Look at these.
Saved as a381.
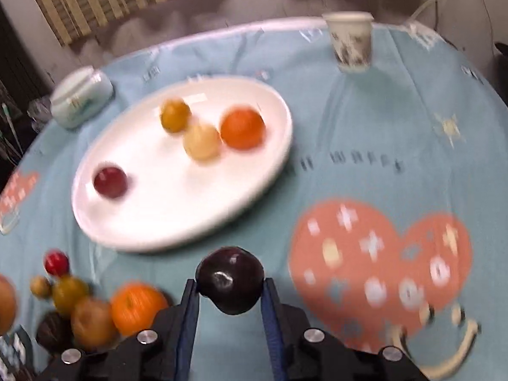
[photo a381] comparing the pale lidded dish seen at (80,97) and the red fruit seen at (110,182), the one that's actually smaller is the red fruit.
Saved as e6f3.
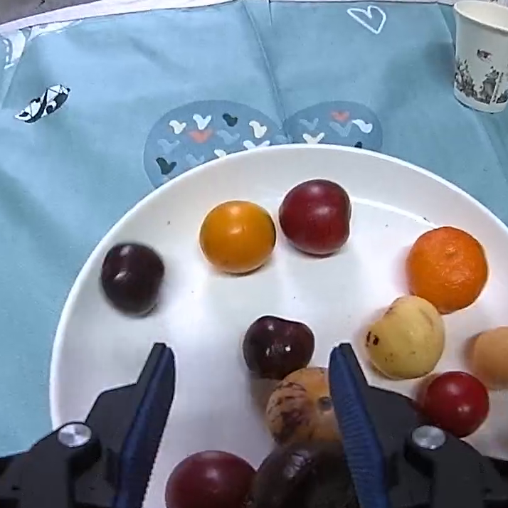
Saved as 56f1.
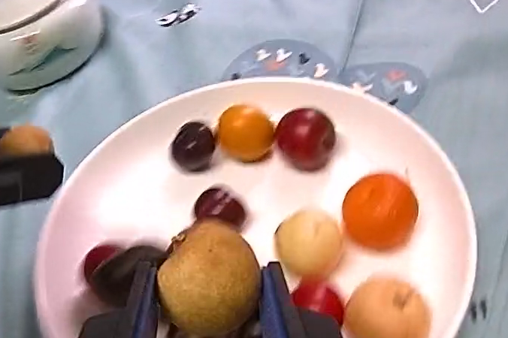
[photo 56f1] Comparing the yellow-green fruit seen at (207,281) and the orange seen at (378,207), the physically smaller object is the yellow-green fruit.
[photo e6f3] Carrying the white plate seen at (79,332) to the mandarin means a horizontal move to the right in the frame.
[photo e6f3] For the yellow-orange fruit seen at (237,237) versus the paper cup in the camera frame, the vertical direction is down.
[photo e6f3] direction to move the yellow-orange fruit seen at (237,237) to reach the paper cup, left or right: right
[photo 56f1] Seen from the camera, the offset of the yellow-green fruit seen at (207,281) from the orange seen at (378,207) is 89 mm left, 4 mm down and 125 mm back.
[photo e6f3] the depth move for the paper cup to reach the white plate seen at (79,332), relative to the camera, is closer
